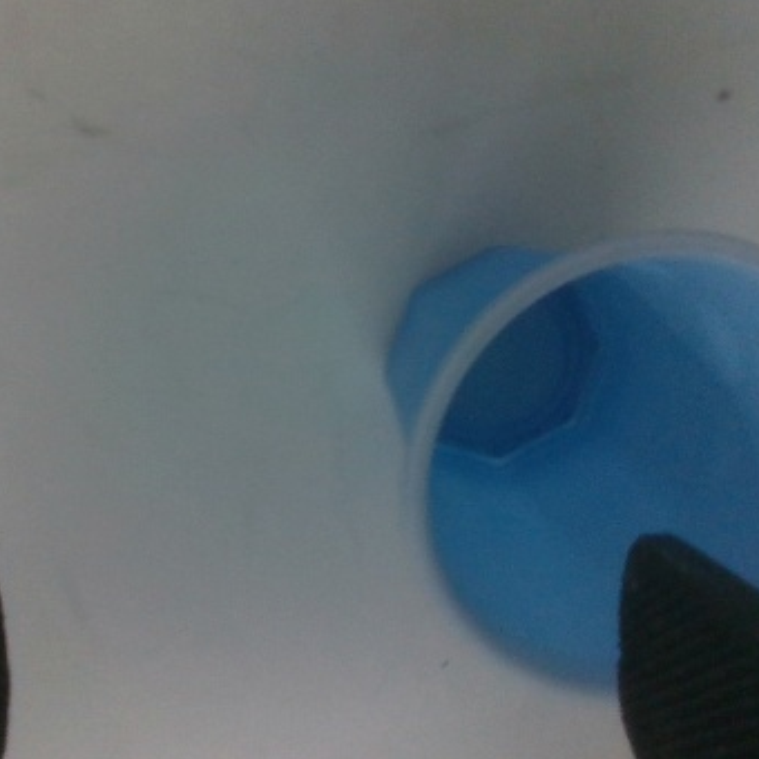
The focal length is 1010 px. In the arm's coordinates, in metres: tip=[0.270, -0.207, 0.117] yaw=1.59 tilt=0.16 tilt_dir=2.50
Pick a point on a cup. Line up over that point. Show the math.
Cup: pixel (639, 460)
Where the gripper would land: (257, 378)
Error right in the image ≈ 0.077 m
Error up in the image ≈ -0.017 m
Image right, in the arm's axes = (cos(yaw), sin(yaw)) = (cos(1.59), sin(1.59)) = (-0.019, 1.000)
Image up, in the arm's axes = (-sin(yaw), cos(yaw)) = (-1.000, -0.019)
Move = error right × image right + error up × image up = 0.077 × (-0.019, 1.000) + (-0.017) × (-1.000, -0.019) = (0.016, 0.077) m
Goal = tip + move = (0.270, -0.207) + (0.016, 0.077) = (0.286, -0.130) m
Distance to move = √(0.016² + 0.077²) = 0.079 m
Lined up before the move (within 0.02 m)? 0.079 ≥ 0.02, so no
